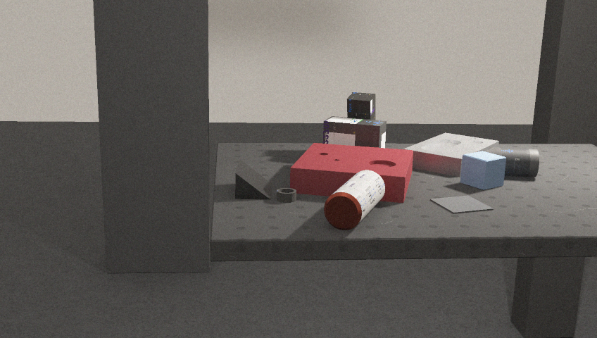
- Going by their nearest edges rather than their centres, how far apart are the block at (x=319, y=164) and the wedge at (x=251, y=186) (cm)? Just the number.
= 3
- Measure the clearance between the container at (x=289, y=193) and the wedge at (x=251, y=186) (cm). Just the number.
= 1
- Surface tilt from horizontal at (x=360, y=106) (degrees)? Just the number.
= 78
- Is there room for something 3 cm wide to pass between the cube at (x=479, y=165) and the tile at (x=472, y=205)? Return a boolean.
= true
